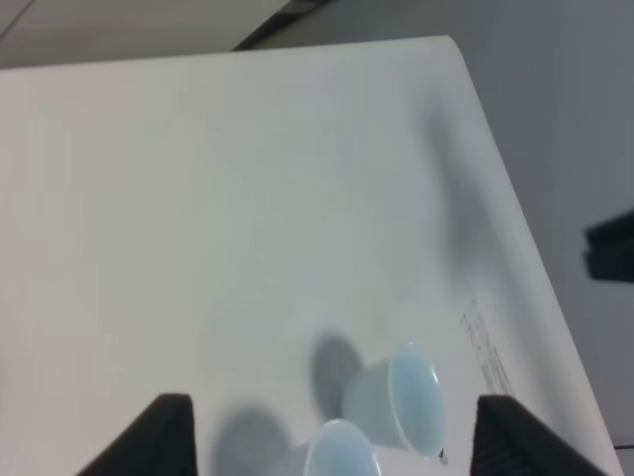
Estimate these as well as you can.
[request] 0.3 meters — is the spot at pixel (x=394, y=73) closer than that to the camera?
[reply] no
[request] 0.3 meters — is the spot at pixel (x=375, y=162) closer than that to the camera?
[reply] no
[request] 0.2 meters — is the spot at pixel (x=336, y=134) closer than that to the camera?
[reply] no
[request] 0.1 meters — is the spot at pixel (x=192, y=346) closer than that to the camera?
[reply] no
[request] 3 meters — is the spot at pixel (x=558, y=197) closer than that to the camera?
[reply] yes
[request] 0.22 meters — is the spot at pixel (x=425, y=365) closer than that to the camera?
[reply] no
